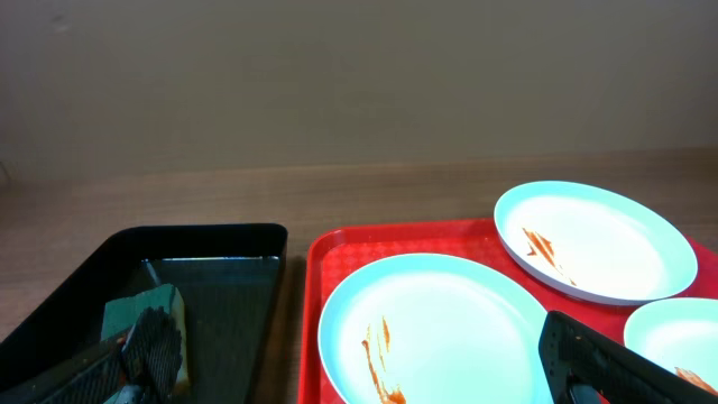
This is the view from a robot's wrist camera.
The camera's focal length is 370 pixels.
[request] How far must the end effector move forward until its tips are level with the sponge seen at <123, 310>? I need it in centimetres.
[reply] 15.3 centimetres.
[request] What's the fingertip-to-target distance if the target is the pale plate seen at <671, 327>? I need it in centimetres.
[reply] 32.7 centimetres.
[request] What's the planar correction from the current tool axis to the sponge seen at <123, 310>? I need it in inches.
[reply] 7.5 inches left / 5.3 inches down.
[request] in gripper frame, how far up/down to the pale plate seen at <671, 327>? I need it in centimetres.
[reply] 14.6 centimetres down.
